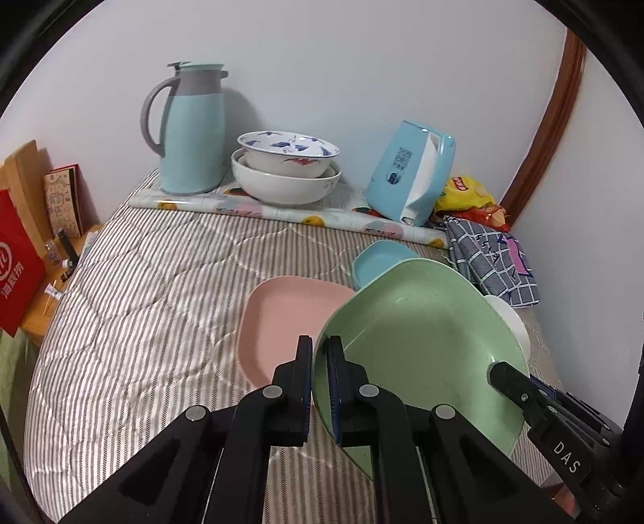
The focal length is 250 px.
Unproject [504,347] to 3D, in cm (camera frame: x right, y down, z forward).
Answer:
(13.8, 5.0, 14.0)

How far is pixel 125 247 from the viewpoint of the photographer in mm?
280

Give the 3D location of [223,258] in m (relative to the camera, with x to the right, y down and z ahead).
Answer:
(-0.126, -0.028, 0.314)

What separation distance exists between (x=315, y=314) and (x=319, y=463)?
0.161m

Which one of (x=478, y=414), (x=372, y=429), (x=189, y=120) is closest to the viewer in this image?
(x=372, y=429)

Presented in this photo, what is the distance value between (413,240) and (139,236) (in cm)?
46.7

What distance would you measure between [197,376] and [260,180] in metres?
0.273

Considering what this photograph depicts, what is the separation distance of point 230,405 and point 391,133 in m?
0.572

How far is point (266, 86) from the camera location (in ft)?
1.212

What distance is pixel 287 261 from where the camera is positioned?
0.336 metres

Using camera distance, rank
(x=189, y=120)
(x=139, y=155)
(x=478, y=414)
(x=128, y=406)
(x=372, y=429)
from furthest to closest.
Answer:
(x=139, y=155) > (x=189, y=120) > (x=128, y=406) > (x=478, y=414) > (x=372, y=429)

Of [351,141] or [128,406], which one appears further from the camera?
[351,141]

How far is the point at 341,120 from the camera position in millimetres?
440

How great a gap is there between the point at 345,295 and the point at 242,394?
0.158m

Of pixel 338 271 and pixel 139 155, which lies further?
pixel 139 155

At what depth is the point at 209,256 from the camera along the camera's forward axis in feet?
1.012

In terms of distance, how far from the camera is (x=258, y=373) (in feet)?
0.719

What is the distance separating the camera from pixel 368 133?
0.465 m

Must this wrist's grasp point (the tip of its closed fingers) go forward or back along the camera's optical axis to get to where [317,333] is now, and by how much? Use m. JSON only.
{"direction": "forward", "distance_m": 0.133}

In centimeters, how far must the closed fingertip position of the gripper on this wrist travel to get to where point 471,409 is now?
12.2

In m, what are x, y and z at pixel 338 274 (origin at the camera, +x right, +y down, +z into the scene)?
(0.028, -0.008, 0.344)

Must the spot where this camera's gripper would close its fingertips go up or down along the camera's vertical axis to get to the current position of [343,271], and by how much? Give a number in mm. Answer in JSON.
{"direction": "up", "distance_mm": 47}

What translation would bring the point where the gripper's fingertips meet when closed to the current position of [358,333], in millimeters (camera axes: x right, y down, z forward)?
(23, -4, 10)

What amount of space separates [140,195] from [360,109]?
1.510ft

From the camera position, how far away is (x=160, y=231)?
0.315m

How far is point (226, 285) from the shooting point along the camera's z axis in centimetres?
28.7

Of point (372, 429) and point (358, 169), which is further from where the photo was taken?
point (358, 169)
